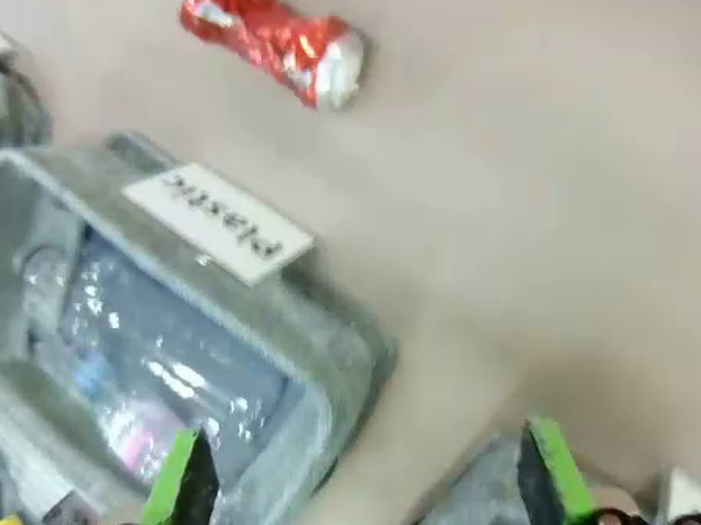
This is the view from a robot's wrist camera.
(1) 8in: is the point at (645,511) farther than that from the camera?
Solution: yes
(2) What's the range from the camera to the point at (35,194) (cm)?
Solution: approx. 38.8cm
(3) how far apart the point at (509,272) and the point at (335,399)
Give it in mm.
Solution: approx. 132mm
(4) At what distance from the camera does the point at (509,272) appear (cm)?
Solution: approx. 33.4cm
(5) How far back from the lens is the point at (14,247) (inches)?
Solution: approx. 15.5in
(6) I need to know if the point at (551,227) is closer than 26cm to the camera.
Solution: no
